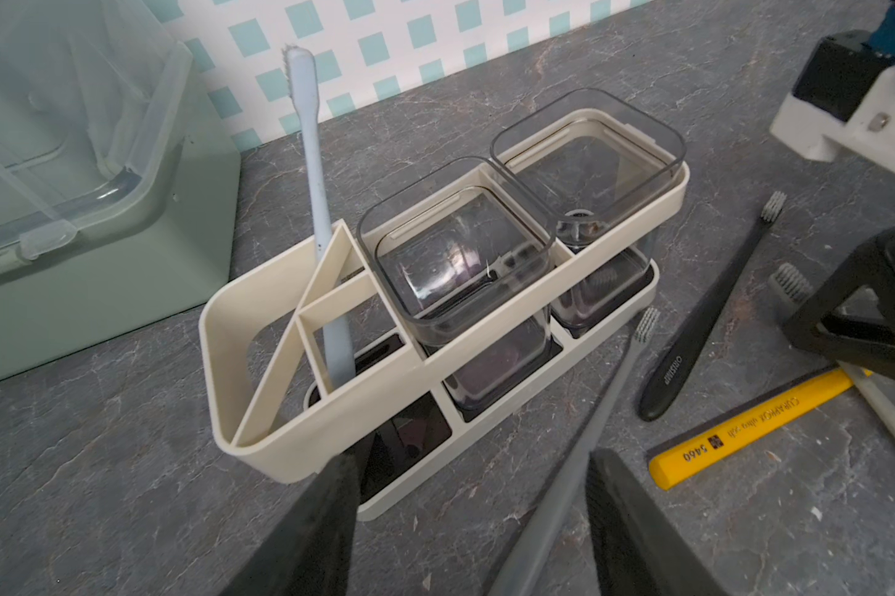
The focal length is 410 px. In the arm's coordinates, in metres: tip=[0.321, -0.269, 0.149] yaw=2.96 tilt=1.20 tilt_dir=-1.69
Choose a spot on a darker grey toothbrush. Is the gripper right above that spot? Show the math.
Darker grey toothbrush: pixel (550, 517)
Spot straight below the gripper: (519, 560)
Gap right in the picture ≈ 0.016 m
Gap up in the picture ≈ 0.016 m
Picture right, in the arm's axes = (cos(yaw), sin(yaw)) = (cos(2.96), sin(2.96)) = (-0.984, 0.181)
Picture up, in the arm's axes = (-sin(yaw), cos(yaw)) = (-0.181, -0.984)
Move = gap right · picture right + gap up · picture up = 0.016 · (-0.984, 0.181) + 0.016 · (-0.181, -0.984) = (-0.019, -0.013) m
Target = tip + move = (0.321, -0.269) + (-0.019, -0.013) = (0.302, -0.282) m
Distance to move = √((-0.019)² + (-0.013)²) = 0.023 m
Lined up (within 0.02 m)? 0.023 ≥ 0.02, so no
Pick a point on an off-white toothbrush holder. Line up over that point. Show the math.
Off-white toothbrush holder: pixel (448, 362)
Spot straight below the gripper: (519, 560)
Gap right in the picture ≈ -0.017 m
Gap up in the picture ≈ 0.052 m
Picture right, in the arm's axes = (cos(yaw), sin(yaw)) = (cos(2.96), sin(2.96)) = (-0.984, 0.181)
Picture up, in the arm's axes = (-sin(yaw), cos(yaw)) = (-0.181, -0.984)
Move = gap right · picture right + gap up · picture up = -0.017 · (-0.984, 0.181) + 0.052 · (-0.181, -0.984) = (0.007, -0.054) m
Target = tip + move = (0.321, -0.269) + (0.007, -0.054) = (0.328, -0.323) m
Distance to move = √(0.007² + (-0.054)²) = 0.054 m
Lined up to begin with (within 0.02 m)? 0.054 ≥ 0.02, so no
